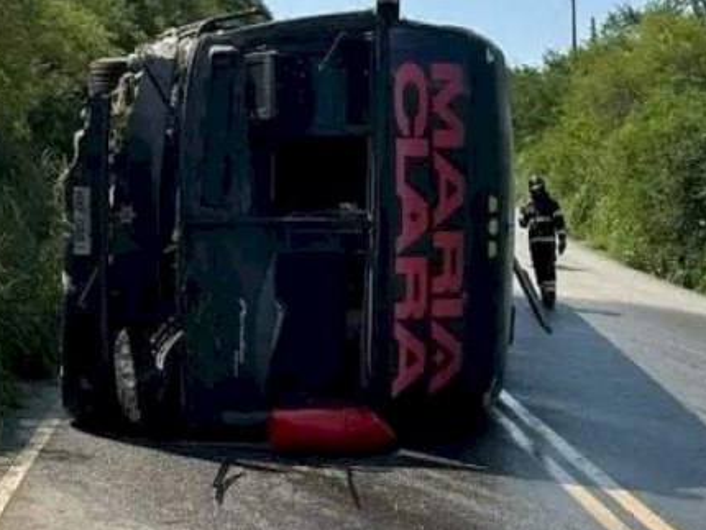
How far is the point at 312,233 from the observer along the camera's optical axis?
8.64 m

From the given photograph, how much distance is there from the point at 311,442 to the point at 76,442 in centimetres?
160

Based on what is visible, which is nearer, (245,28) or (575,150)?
(245,28)

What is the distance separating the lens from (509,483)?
7978 mm

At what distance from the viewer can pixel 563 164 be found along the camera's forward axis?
156 ft

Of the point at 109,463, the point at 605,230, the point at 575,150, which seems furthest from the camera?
the point at 575,150

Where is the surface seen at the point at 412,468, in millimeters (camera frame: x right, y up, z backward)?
(357, -1214, -8265)

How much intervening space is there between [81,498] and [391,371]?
2.18 metres

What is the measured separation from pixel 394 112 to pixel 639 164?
79.1ft

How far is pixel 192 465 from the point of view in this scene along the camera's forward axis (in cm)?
827

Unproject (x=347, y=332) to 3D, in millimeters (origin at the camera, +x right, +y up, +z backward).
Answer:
(-37, -424, -8730)

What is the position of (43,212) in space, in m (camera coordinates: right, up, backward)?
(-3.74, 0.63, -16.63)

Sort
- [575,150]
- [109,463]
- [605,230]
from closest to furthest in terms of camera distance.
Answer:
[109,463], [605,230], [575,150]

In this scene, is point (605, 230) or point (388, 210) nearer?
point (388, 210)

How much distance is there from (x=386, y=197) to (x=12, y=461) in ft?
9.19

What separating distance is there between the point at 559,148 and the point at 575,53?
62.6ft

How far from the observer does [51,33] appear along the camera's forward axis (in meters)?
18.8

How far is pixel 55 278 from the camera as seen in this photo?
44.3ft

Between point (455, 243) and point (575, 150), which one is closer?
point (455, 243)

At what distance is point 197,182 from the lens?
28.2 feet

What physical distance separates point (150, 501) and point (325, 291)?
197 cm

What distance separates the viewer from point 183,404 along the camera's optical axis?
28.8 ft

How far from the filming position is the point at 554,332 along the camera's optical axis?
15.8m
